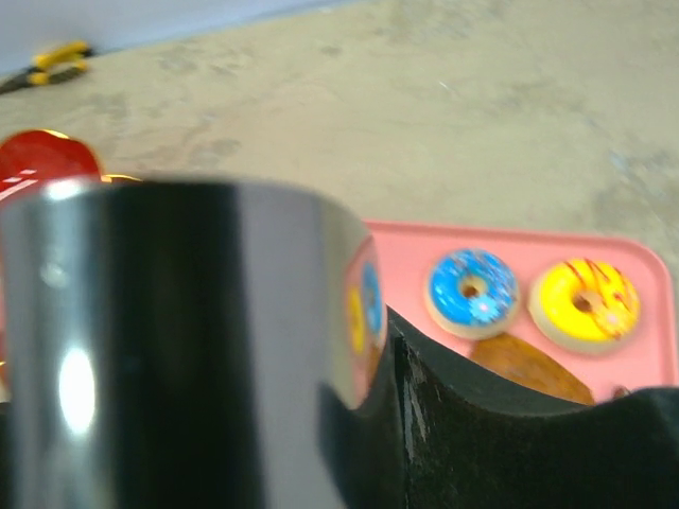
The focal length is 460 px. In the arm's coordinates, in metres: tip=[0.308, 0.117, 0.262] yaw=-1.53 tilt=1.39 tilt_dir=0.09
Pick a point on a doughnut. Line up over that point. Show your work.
Doughnut: at (473, 285)
Going straight down, the gripper lands at: (382, 421)
Gap right in the picture ≈ 0.081 m
Gap up in the picture ≈ 0.089 m
Picture right, in the arm's axes = (cos(yaw), sin(yaw)) = (cos(-1.53), sin(-1.53)) = (0.041, -0.999)
Picture up, in the arm's axes = (-sin(yaw), cos(yaw)) = (0.999, 0.041)
Move = gap right * picture right + gap up * picture up = 0.081 * (0.041, -0.999) + 0.089 * (0.999, 0.041) = (0.092, -0.077) m
Goal = tip + move = (0.308, 0.117) + (0.092, -0.077) = (0.400, 0.040) m
Length of the move = sqrt(0.092^2 + (-0.077)^2) = 0.120 m
Lined up before the move (within 0.02 m)? 0.120 >= 0.02, so no
